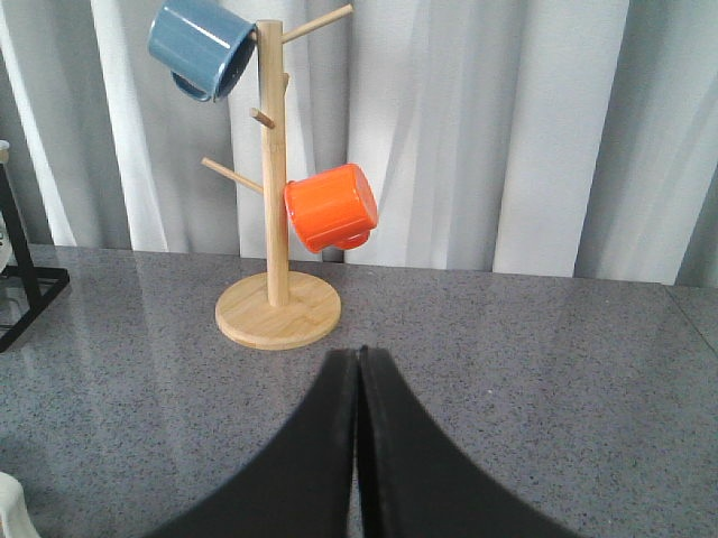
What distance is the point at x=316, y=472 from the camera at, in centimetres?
7.0

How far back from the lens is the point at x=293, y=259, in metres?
0.693

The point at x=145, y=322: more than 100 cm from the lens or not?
No

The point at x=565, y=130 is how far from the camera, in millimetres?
578

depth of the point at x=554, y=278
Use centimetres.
67.1

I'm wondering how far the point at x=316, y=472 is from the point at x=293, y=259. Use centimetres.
62.8

